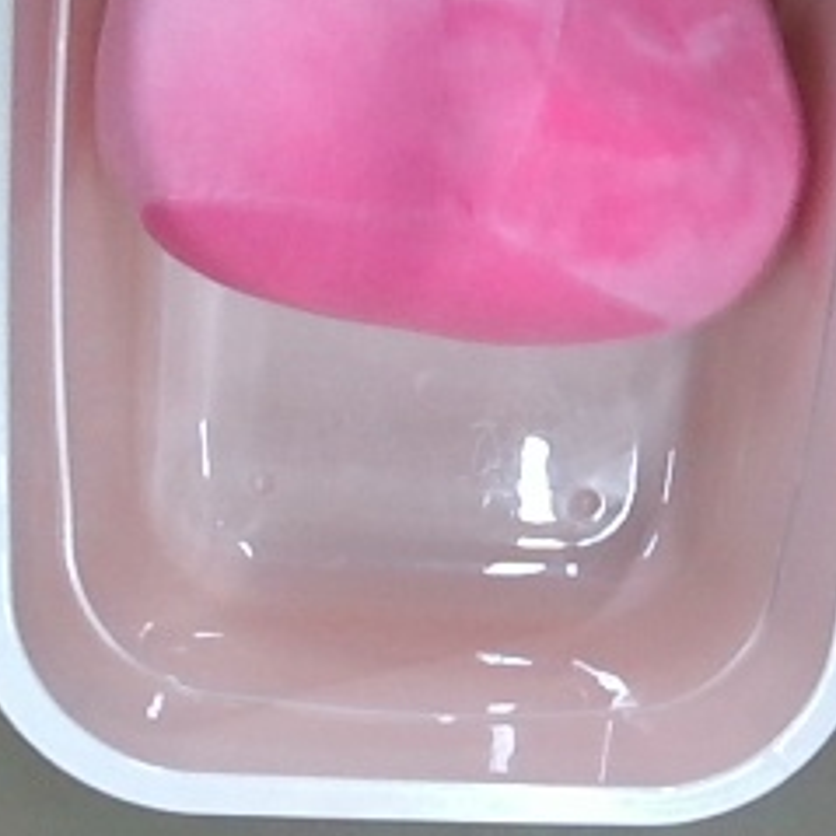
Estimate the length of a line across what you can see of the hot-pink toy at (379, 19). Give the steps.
Real size ≈ 17.5 cm
Opposite edges: (106, 19), (771, 19)
Apparent size = 771 - 106 = 665 px
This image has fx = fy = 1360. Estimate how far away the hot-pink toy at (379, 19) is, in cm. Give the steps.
Distance from the camera = focal length * real size / apparent size = 1360 * 17.5 / 665 = 35.8 cm
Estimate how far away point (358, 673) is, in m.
0.412
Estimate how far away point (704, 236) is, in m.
0.363
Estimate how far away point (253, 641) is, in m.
0.427
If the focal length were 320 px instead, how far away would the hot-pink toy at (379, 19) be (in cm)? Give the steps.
Distance from the camera = focal length * real size / apparent size = 320 * 17.5 / 665 = 8.4 cm
